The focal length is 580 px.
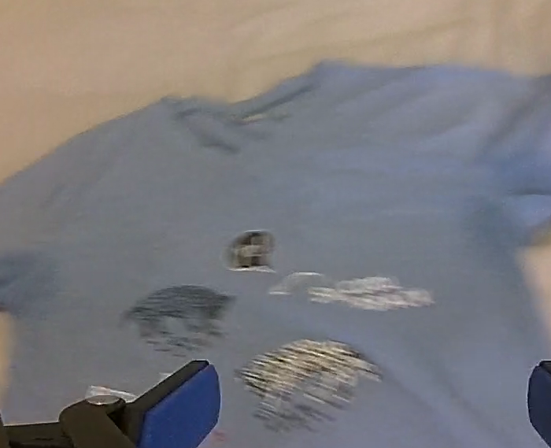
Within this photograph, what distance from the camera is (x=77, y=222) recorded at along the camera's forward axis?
20.90 inches

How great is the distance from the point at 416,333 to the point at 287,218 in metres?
0.152

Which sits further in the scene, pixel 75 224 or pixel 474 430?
pixel 75 224

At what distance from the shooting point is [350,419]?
366 millimetres

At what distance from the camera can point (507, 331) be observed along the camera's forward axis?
377 millimetres

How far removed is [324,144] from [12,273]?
316 mm

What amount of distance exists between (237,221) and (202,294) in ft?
0.241

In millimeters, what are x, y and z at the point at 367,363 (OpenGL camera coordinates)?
(62, -95, -388)

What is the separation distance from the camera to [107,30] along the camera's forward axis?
71.2 centimetres

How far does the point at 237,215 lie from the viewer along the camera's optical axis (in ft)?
1.649

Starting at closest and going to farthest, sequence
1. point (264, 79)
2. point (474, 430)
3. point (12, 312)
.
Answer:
1. point (474, 430)
2. point (12, 312)
3. point (264, 79)

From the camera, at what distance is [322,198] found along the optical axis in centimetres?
48.9

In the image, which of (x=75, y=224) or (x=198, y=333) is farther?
(x=75, y=224)

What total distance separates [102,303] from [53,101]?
0.305m

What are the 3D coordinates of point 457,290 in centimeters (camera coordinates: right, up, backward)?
(13.2, -4.9, -40.8)

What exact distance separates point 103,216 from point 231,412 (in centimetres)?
23.6

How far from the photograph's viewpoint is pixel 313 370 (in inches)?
15.58

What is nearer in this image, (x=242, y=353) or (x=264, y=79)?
(x=242, y=353)

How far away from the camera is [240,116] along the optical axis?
0.565 metres

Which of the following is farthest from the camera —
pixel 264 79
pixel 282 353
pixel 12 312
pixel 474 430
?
pixel 264 79

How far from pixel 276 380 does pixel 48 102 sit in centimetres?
45.3

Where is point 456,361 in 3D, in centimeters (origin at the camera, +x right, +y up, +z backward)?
(12.1, -9.3, -37.3)

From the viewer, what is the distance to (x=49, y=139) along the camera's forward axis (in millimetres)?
616
